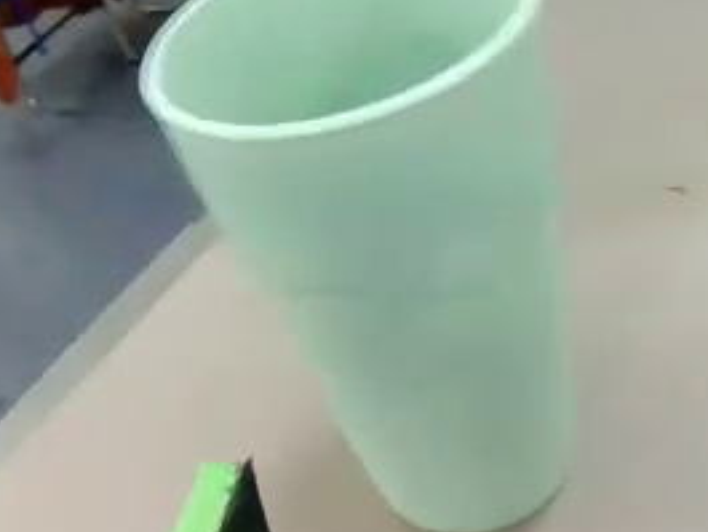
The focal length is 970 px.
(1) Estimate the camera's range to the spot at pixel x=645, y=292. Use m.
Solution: Approximately 0.33 metres.
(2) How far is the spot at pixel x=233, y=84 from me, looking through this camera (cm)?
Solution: Approximately 23 centimetres.
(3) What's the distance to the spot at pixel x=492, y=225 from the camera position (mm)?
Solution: Approximately 199 millimetres.
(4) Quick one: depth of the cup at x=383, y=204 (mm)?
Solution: Approximately 183 millimetres.
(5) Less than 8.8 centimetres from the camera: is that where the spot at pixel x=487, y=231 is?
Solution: No.
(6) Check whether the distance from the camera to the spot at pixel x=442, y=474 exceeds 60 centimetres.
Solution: No.
